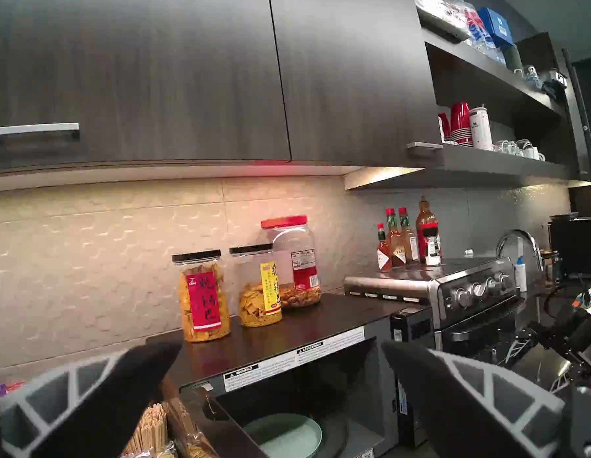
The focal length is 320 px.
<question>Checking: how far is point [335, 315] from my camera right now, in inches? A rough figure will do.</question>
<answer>26 inches.</answer>
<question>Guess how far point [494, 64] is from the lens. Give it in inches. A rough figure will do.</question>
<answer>45 inches.</answer>
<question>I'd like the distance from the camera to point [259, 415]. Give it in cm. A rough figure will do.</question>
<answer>72 centimetres.</answer>
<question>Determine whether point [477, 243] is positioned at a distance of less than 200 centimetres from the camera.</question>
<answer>Yes.</answer>
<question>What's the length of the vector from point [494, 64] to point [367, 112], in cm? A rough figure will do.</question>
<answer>88 centimetres.</answer>
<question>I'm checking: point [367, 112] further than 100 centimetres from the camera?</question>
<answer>No.</answer>
